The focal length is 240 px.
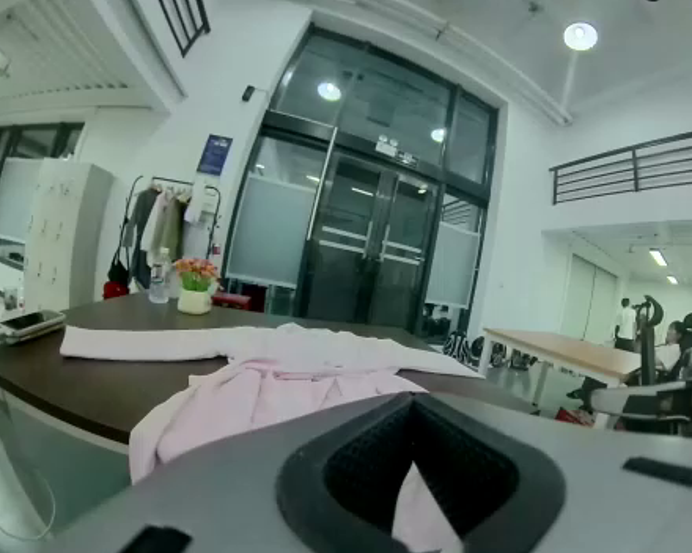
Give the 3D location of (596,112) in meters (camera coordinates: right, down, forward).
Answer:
(4.224, -3.058, 2.194)

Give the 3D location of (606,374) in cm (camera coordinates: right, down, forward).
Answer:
(116.3, 48.0, 63.6)

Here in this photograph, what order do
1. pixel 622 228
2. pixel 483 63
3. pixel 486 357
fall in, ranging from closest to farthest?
pixel 486 357
pixel 622 228
pixel 483 63

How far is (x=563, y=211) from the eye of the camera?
2.813 metres

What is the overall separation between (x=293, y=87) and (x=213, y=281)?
131.30 inches

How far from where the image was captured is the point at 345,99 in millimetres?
2986

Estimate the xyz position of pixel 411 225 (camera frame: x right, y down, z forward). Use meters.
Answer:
(0.887, -0.718, 3.169)

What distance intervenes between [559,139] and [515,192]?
192.6 cm

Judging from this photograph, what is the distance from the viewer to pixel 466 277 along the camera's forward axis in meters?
3.420

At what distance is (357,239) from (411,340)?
7.396 ft

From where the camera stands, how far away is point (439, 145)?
3.244 meters

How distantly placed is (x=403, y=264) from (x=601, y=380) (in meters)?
2.651

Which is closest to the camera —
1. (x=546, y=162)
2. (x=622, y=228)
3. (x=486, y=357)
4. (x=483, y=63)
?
(x=486, y=357)

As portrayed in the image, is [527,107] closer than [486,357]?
No

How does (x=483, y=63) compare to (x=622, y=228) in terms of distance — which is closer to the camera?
(x=622, y=228)

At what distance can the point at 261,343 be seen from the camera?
637 millimetres

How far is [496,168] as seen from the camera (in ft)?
10.581

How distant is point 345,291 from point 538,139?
449.5 centimetres

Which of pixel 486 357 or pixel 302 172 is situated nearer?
pixel 486 357

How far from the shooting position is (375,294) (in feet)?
10.351

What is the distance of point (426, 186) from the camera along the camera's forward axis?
3162 mm

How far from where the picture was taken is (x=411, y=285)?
3.226 metres

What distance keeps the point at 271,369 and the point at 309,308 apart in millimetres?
2610
